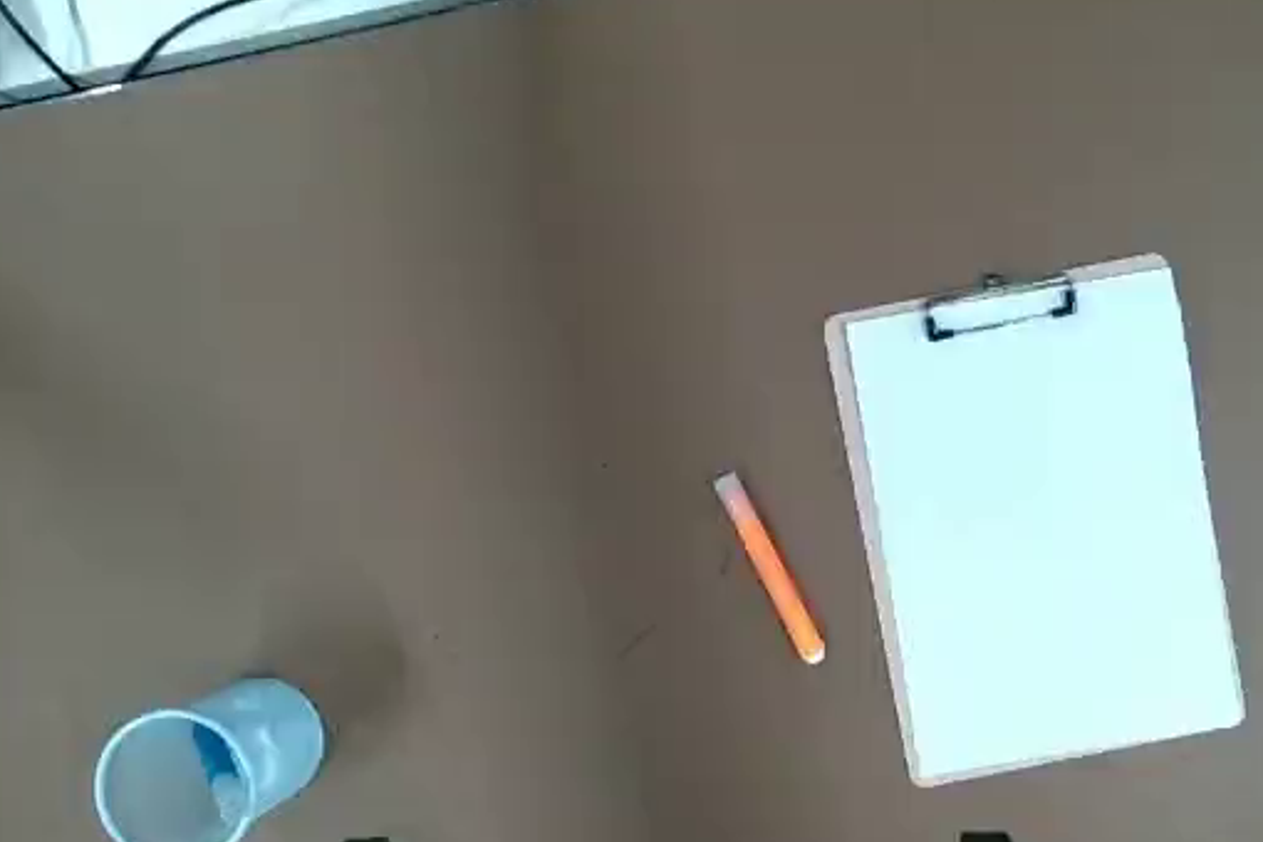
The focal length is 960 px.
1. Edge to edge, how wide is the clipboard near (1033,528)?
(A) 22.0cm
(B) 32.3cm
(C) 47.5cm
A
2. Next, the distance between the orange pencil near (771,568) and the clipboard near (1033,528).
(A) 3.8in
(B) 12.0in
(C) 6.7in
C
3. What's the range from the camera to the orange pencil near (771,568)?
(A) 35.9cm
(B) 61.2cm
B
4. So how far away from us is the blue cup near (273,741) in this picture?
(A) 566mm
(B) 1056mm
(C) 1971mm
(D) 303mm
A
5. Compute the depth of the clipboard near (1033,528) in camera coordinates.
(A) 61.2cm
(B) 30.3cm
A
